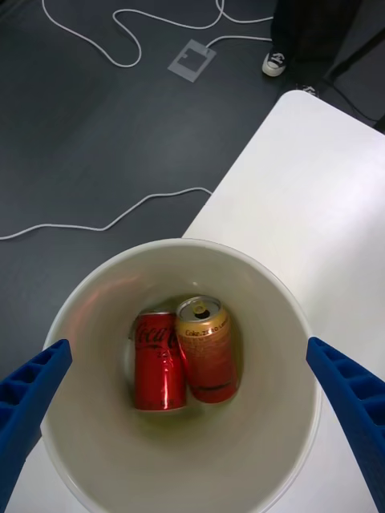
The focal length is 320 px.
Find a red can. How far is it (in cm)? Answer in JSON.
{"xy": [159, 370], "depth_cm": 38.2}
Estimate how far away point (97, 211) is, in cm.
134.3
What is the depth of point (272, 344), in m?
0.312
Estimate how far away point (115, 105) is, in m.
1.508
